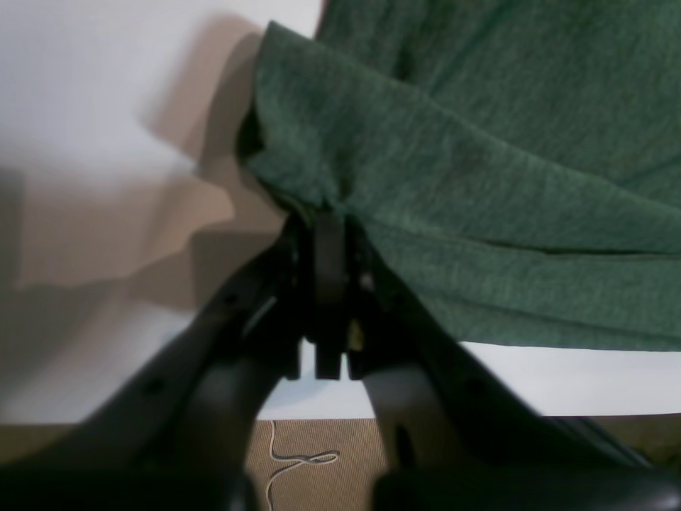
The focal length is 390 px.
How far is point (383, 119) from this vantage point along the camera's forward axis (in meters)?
0.11

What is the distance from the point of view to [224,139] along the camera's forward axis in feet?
0.34

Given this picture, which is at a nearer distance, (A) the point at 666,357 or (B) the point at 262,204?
(B) the point at 262,204

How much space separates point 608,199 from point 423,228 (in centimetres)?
7.5

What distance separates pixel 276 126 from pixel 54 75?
5.2cm

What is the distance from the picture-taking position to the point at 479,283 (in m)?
0.14

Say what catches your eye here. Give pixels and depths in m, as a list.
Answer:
- t-shirt [496,141]: 0.128 m

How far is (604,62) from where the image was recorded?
13.4 centimetres

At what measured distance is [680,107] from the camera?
0.15 metres

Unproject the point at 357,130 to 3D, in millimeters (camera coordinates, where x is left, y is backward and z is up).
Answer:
(-4, -109, 35)

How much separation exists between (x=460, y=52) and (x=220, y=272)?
3.83 inches

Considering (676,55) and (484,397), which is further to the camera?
(676,55)

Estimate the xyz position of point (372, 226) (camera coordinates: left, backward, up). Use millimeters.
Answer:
(-10, -122, 9)

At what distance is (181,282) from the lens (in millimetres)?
111

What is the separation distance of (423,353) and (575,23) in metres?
0.12

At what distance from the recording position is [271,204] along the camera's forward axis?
111mm

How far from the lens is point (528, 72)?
5.04 inches
